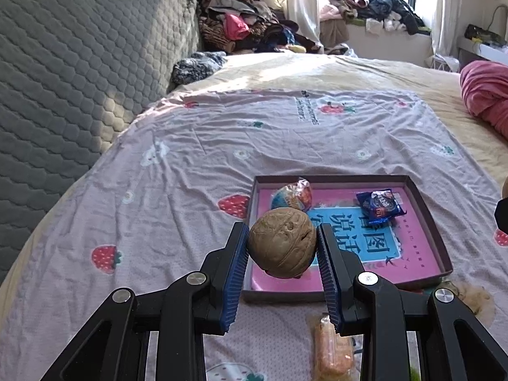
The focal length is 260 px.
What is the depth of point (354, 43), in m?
2.497
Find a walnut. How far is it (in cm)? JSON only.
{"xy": [282, 242], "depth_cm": 10.3}
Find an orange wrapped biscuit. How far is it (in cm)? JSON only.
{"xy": [330, 352], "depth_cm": 22.1}
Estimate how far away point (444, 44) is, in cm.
226.3
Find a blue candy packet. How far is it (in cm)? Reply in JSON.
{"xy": [381, 205], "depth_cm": 40.8}
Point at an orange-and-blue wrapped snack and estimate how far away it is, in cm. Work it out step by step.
Location: (294, 195)
Edge pixels: (276, 192), (311, 195)
Size in the image = √((311 − 276)² + (195 − 192)²) = 35 px
Actual size ≈ 5.8 cm
Depth = focal length × actual size / size in the image = 260 × 5.8 / 35 = 43.1 cm
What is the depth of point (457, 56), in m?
2.414
